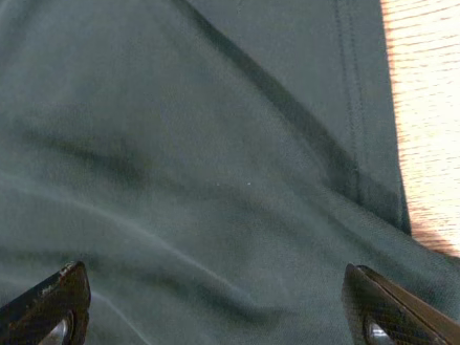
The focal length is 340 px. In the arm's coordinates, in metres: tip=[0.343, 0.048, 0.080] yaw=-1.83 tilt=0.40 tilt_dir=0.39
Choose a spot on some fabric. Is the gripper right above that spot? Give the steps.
Fabric: at (145, 121)
Where the gripper would land: (267, 202)
Offset right in the picture ≈ -0.072 m
Offset up in the picture ≈ 0.043 m
Picture right, in the arm's axes = (cos(yaw), sin(yaw)) = (cos(-1.83), sin(-1.83)) = (-0.256, -0.967)
Picture up, in the arm's axes = (-sin(yaw), cos(yaw)) = (0.967, -0.256)
Move = offset right × picture right + offset up × picture up = -0.072 × (-0.256, -0.967) + 0.043 × (0.967, -0.256) = (0.060, 0.059) m
New position = tip + move = (0.343, 0.048) + (0.060, 0.059) = (0.403, 0.107) m
Distance to move = √(0.060² + 0.059²) = 0.084 m
Lined up (within 0.02 m)? 0.084 ≥ 0.02, so no
